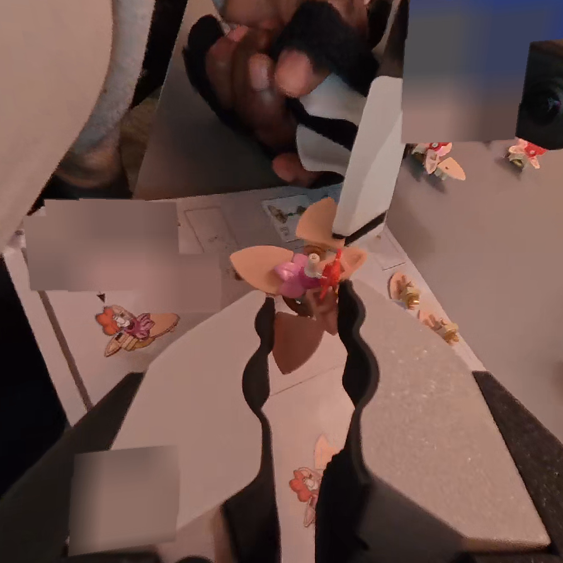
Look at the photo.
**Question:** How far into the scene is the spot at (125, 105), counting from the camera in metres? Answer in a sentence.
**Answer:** The spot at (125, 105) has a depth from the camera of 0.204 m.

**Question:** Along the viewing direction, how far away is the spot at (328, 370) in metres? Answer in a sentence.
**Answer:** From the lens, the spot at (328, 370) is about 0.184 m away.

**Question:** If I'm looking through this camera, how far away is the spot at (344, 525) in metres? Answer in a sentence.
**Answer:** The camera sees the spot at (344, 525) at a depth of 0.148 m.

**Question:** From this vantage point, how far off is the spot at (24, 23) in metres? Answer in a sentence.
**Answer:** Looking through the camera, the spot at (24, 23) is about 0.115 m away.

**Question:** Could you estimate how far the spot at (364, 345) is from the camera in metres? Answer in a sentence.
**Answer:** Looking through the camera, the spot at (364, 345) is about 0.098 m away.

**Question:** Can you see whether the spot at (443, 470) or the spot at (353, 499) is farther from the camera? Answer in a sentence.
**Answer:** Looking at the spot at (443, 470) and the spot at (353, 499), the one further back is the spot at (353, 499).

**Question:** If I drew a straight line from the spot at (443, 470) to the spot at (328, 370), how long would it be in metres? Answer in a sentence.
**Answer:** The distance separating the spot at (443, 470) and the spot at (328, 370) is roughly 0.116 m.

